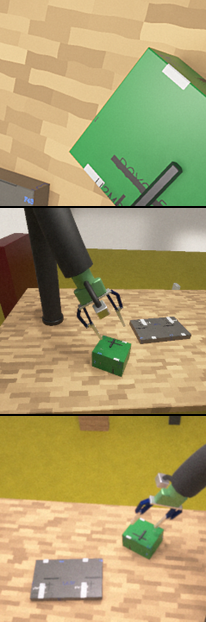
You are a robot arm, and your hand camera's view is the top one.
- real distance point (126, 63) to the box @ (191, 138): 10.5 cm
- the box @ (191, 138) camera range: 15.5 cm
- viewer distance to point (27, 112): 29.9 cm
- point (73, 44)/point (146, 132) closer to camera: Point (146, 132)
- sensor-to-point (18, 83) distance: 30.3 cm
